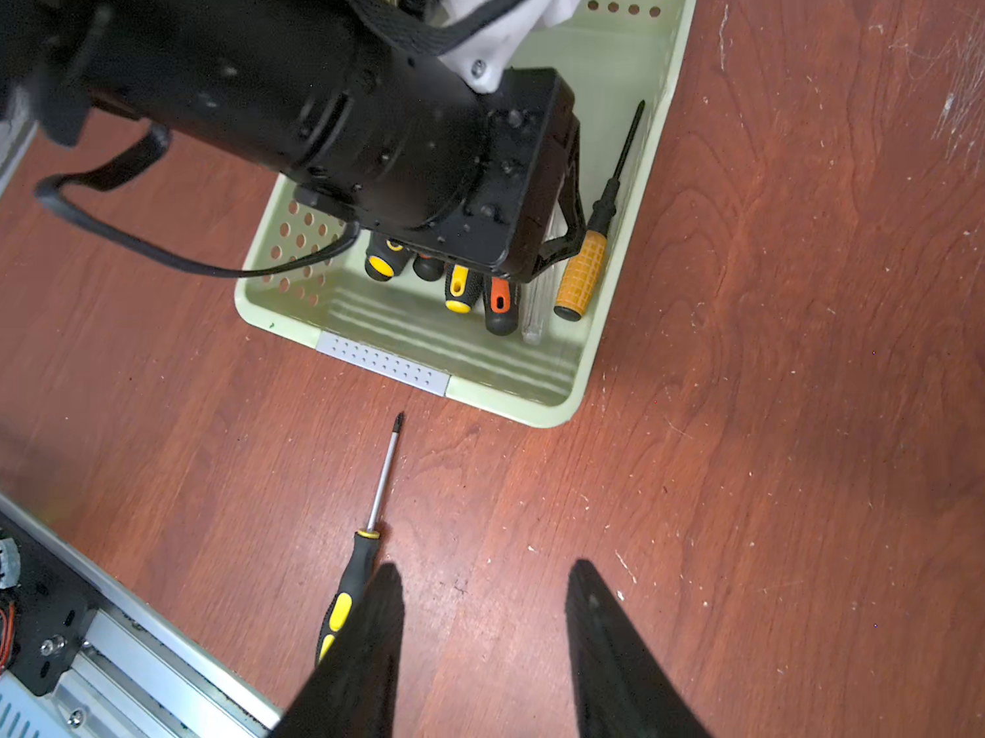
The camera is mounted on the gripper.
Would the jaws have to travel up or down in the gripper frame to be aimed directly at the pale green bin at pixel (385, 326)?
down
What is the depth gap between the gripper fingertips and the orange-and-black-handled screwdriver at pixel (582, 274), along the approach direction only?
192mm
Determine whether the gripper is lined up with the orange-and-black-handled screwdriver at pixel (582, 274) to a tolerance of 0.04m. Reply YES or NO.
NO
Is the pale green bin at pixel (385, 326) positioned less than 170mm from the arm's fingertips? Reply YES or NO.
NO
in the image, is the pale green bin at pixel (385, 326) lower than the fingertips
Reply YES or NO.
NO
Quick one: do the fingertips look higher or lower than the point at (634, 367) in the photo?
lower
